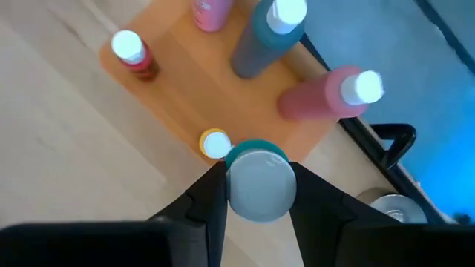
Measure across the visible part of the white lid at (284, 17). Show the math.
True size ~ 3.1 cm
Endpoints: (266, 17), (304, 17)
Size in pixels = 304 - 266 = 38 px
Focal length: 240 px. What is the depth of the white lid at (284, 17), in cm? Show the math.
Distance = focal length * true size / size in pixels = 240 * 3.1 / 38 = 19.6 cm
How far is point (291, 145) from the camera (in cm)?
36.3
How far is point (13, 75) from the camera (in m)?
0.30
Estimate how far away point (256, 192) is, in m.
0.09
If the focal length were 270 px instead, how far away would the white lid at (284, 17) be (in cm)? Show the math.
Distance = focal length * true size / size in pixels = 270 * 3.1 / 38 = 22.0 cm
